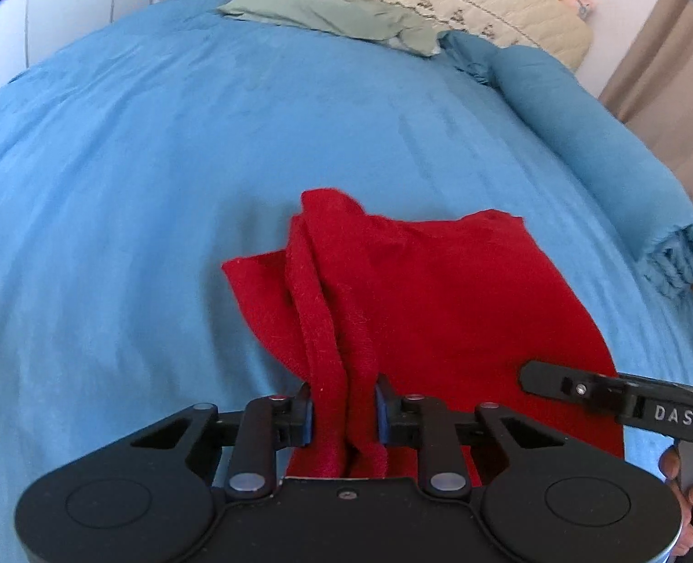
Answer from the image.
- est. distance pixel (279, 142) to the red garment near (424, 300): 22.9 cm
- depth to the rolled blue blanket near (593, 141): 54.3 cm
- the blue bedspread near (146, 195) depth from viewpoint: 23.2 cm
- green pillow pixel: (333, 17)
